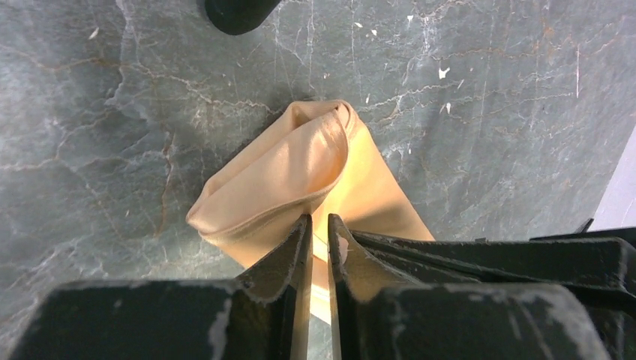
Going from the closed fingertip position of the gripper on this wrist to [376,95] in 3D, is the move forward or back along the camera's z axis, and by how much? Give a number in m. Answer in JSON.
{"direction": "forward", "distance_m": 0.023}

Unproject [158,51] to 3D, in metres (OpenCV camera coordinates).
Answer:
(-0.055, -0.043, 0.108)

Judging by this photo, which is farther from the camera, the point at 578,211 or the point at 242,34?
the point at 578,211

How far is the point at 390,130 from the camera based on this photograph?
7.42 inches

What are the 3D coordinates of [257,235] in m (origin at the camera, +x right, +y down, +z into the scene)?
(-0.030, 0.025, 0.147)

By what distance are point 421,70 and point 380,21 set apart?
0.043 metres

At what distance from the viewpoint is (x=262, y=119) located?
0.138m

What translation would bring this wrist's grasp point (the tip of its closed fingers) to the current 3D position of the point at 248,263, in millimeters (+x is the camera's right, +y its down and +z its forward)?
(-34, 21, 5)

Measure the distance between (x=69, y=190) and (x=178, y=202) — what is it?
3.5 cm

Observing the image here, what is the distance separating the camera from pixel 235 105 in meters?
0.129

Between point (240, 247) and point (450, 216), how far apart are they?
186mm

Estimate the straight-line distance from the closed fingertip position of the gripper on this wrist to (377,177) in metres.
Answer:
0.046

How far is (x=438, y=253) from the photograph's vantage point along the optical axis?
0.501 feet

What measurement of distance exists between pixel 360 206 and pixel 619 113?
52.4 centimetres

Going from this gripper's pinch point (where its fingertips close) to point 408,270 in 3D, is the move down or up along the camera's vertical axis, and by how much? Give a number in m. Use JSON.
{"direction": "down", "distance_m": 0.024}

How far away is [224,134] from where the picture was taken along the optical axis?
13.1 cm

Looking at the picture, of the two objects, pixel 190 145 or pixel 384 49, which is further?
pixel 384 49

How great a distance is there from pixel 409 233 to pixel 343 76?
4.33 inches

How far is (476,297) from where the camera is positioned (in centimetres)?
3.3

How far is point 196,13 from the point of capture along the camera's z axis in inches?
4.34

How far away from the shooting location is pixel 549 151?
35.6 centimetres

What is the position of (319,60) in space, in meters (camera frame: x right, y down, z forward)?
(-0.002, -0.054, 0.145)

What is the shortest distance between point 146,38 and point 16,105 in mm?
41

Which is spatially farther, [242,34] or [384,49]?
[384,49]

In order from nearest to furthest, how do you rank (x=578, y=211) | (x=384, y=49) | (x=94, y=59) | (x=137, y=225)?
(x=94, y=59)
(x=137, y=225)
(x=384, y=49)
(x=578, y=211)

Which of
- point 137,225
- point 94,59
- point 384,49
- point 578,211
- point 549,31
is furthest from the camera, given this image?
point 578,211

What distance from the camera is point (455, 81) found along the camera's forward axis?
0.210 metres
